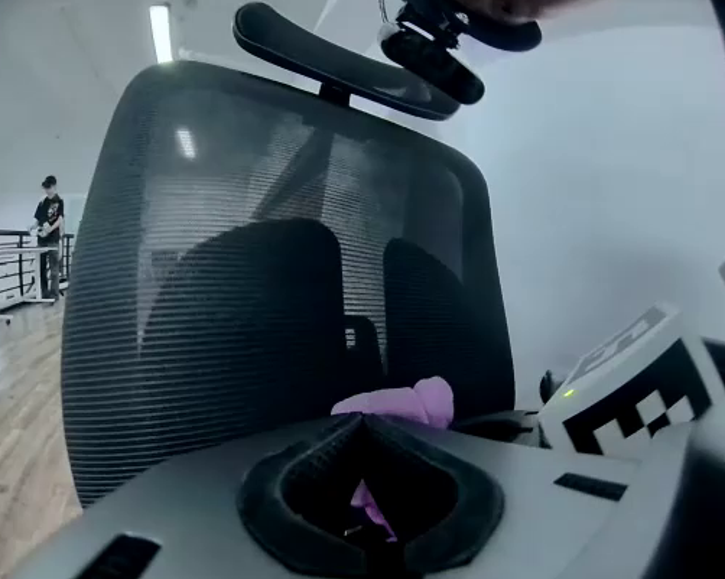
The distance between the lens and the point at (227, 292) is 13.1 cm.
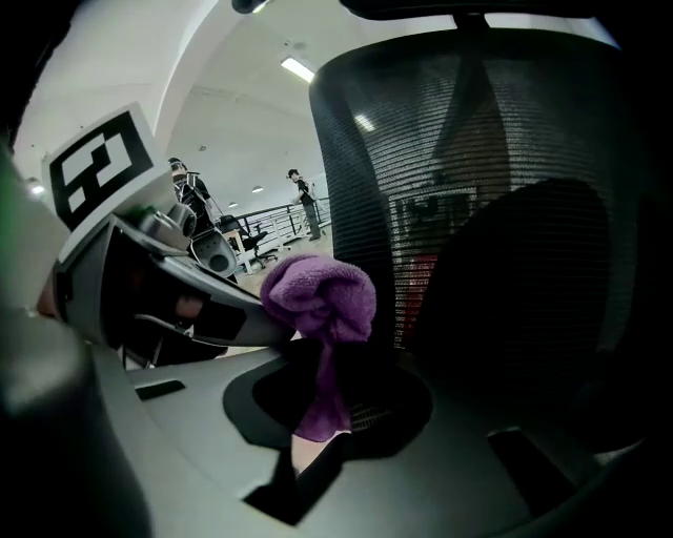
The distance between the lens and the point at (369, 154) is 11.6 cm.
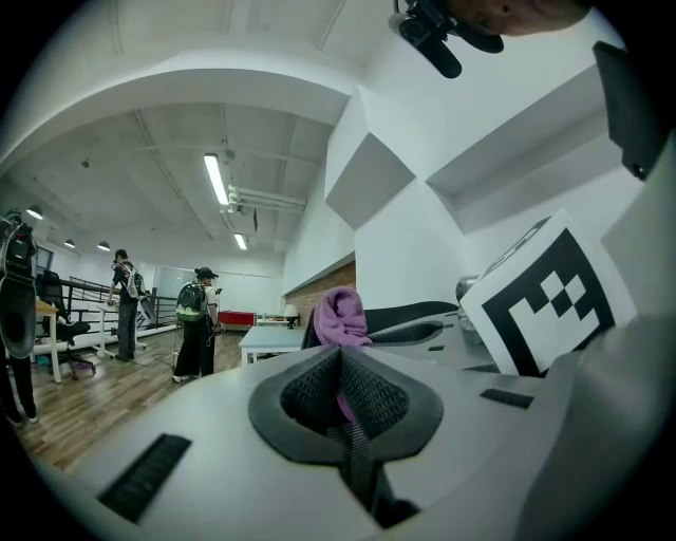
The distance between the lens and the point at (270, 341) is 150.3 cm.
